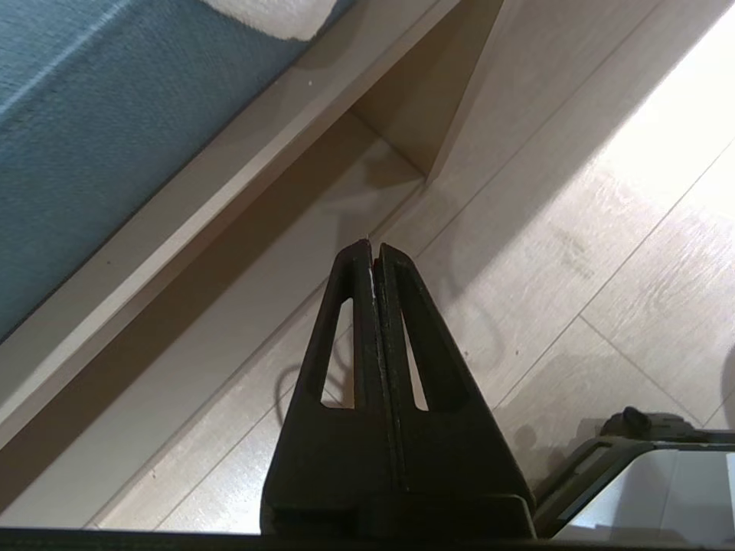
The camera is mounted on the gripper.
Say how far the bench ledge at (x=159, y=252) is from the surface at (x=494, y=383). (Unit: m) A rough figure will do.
about 0.51 m
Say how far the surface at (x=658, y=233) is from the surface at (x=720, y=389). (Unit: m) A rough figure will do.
about 0.21 m
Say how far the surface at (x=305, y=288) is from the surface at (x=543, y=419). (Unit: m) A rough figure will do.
about 0.33 m
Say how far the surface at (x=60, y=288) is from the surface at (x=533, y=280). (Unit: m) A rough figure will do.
about 0.57 m
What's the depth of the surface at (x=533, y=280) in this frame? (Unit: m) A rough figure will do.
about 0.65 m
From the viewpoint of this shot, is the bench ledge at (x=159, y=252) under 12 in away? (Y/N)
Y
